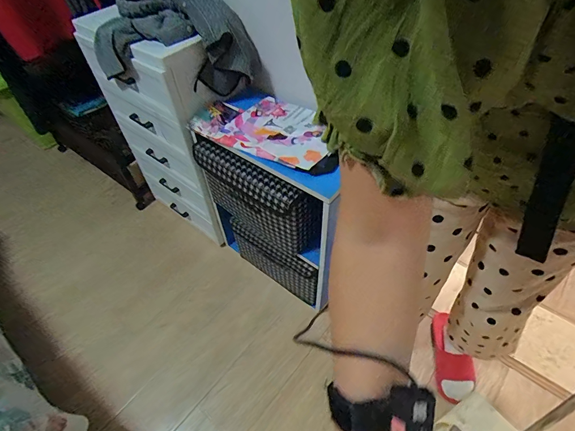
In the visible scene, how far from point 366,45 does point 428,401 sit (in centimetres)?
25.6

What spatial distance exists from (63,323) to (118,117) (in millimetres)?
733

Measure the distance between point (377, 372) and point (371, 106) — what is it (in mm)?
218

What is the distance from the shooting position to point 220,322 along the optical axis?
3.716 feet

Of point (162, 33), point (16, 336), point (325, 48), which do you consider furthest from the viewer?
point (16, 336)

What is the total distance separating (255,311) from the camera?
1149 millimetres

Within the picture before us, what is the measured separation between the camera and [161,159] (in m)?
1.144

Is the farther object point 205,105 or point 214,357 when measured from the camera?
point 214,357

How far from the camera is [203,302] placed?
1186mm

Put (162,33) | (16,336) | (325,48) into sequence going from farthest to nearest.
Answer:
(16,336)
(162,33)
(325,48)

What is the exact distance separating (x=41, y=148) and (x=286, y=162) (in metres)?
1.390

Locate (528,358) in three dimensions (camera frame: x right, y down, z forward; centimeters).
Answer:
(74.2, 44.1, 104.0)

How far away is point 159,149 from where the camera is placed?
1109mm

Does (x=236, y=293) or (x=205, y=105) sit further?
(x=236, y=293)

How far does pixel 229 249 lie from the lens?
1.337 meters

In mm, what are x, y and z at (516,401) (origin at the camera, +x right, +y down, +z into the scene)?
(643, 524, 943)

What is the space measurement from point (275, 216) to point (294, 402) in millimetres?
578

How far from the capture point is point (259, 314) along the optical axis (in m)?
1.143

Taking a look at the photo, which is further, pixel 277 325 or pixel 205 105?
pixel 277 325

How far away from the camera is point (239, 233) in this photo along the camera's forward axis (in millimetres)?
1138

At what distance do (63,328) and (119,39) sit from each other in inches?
37.40

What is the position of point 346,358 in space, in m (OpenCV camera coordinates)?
(0.053, 0.129, 0.300)

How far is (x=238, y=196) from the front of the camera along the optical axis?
36.77 inches
